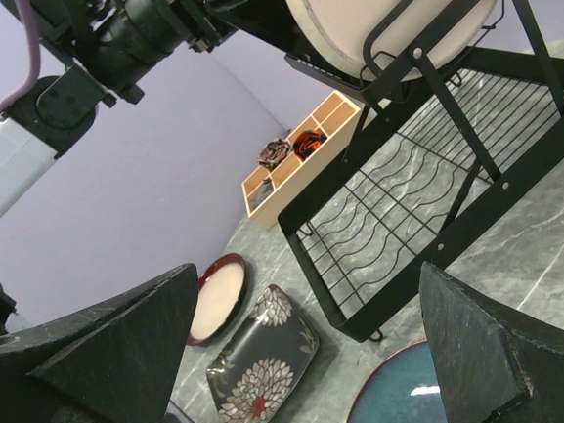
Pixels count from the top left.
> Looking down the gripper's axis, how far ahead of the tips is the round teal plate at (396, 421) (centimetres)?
Around 1.6 centimetres forward.
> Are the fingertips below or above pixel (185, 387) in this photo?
In the photo, the fingertips are above pixel (185, 387).
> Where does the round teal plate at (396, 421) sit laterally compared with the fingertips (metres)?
It's 0.084 metres right.
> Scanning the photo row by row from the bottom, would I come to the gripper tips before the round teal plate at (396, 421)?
No.
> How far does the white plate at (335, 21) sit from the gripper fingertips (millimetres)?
Distance is 228 millimetres.
